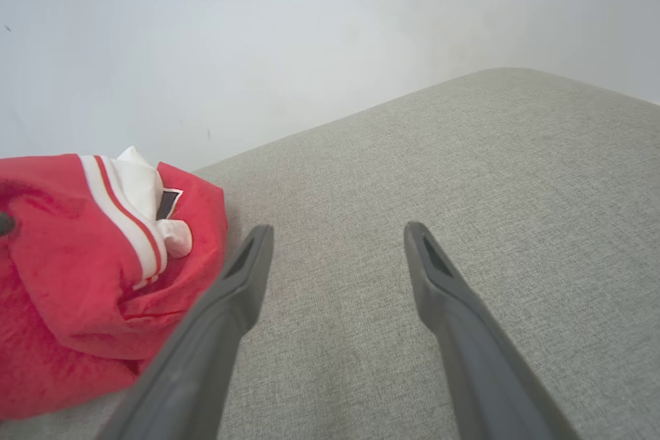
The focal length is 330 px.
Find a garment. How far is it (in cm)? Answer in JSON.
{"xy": [57, 305], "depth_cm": 14.3}
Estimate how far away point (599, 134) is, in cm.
25.2
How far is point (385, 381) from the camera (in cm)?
15.2
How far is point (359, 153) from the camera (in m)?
0.318
